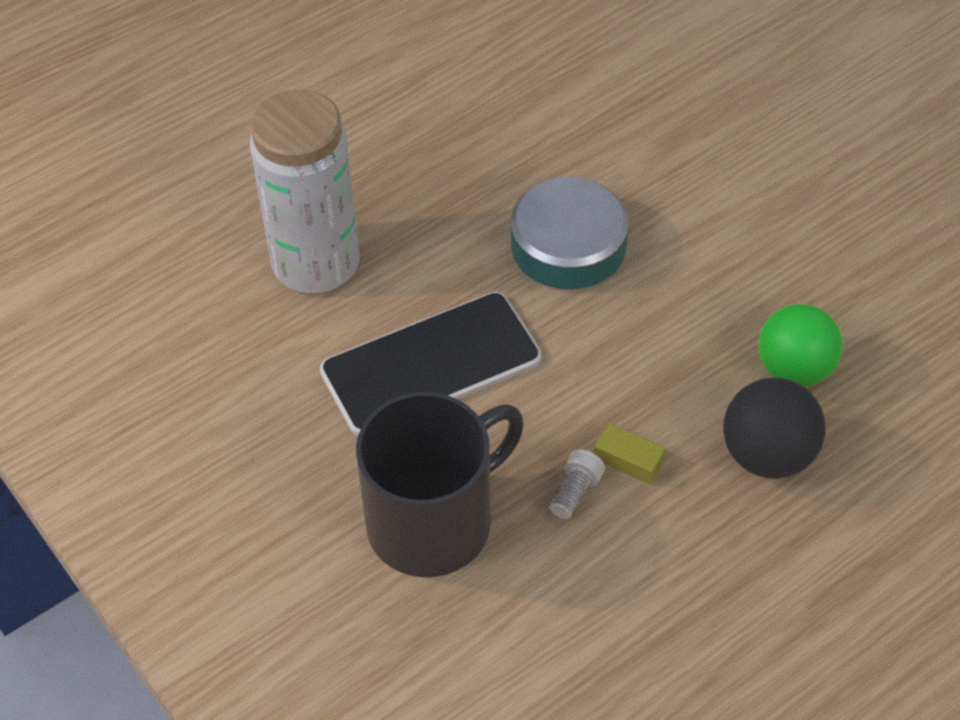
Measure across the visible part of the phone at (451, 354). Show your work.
True size ~ 14.5 cm
Edges: (335, 401), (524, 325)
Size in the image = sqrt((524 - 335)**2 + (401 - 325)**2) = 204 px
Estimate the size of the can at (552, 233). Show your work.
True size ~ 8.3 cm
Edges: (511, 233), (627, 233)
Size in the image = 627 - 511 = 116 px
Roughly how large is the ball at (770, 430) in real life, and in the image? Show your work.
True size ~ 6.5 cm
Edges: (738, 463), (810, 392)
Size in the image = sqrt((810 - 738)**2 + (463 - 392)**2) = 101 px
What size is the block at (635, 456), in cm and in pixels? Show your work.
True size ~ 4.5 cm
Edges: (599, 440), (660, 467)
Size in the image = sqrt((660 - 599)**2 + (467 - 440)**2) = 67 px
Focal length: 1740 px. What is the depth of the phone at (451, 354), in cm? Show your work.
Depth = focal length * true size / size in the image = 1740 * 14.5 / 204 = 123.7 cm
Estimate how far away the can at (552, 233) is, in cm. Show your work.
Depth = focal length * true size / size in the image = 1740 * 8.3 / 116 = 124.5 cm
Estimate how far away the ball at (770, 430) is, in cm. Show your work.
Depth = focal length * true size / size in the image = 1740 * 6.5 / 101 = 112.0 cm
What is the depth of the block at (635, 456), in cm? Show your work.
Depth = focal length * true size / size in the image = 1740 * 4.5 / 67 = 116.9 cm
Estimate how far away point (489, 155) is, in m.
1.334
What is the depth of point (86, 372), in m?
1.220
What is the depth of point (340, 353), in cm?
121.6
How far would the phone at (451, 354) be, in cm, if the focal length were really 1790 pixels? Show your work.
Depth = focal length * true size / size in the image = 1790 * 14.5 / 204 = 127.2 cm
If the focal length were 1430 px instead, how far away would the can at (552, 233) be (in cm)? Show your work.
Depth = focal length * true size / size in the image = 1430 * 8.3 / 116 = 102.3 cm
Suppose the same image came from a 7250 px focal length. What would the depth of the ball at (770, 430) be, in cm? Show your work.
Depth = focal length * true size / size in the image = 7250 * 6.5 / 101 = 466.6 cm
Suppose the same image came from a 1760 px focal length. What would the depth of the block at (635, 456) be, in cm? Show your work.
Depth = focal length * true size / size in the image = 1760 * 4.5 / 67 = 118.2 cm
